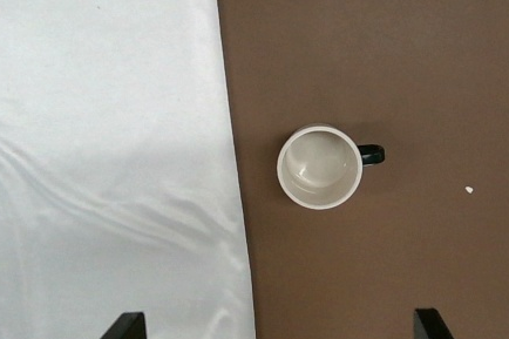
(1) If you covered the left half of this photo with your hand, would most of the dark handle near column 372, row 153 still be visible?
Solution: Yes
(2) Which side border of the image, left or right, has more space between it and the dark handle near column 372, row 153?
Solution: Left
